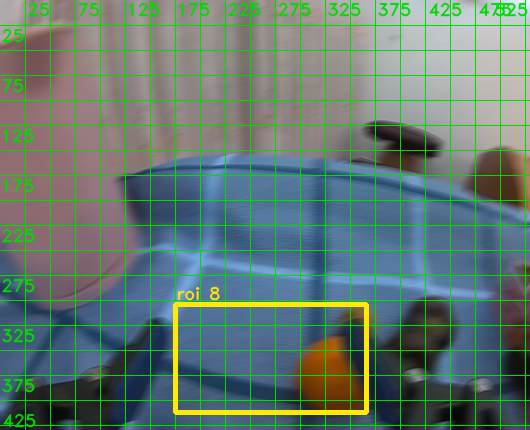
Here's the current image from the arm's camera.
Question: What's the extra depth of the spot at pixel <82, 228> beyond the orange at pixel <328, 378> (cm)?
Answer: 5.7

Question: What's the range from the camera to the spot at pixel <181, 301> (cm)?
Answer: 17.9

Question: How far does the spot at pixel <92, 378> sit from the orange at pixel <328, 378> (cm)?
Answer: 10.5

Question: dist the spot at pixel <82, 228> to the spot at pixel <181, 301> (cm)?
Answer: 9.8

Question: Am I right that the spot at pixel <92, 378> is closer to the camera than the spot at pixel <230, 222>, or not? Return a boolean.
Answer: True

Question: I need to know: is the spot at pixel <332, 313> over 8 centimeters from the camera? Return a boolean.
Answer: True

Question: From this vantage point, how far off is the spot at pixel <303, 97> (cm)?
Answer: 149.2

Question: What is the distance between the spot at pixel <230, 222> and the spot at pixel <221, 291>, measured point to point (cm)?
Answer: 6.9

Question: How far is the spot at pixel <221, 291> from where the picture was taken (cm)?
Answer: 19.2

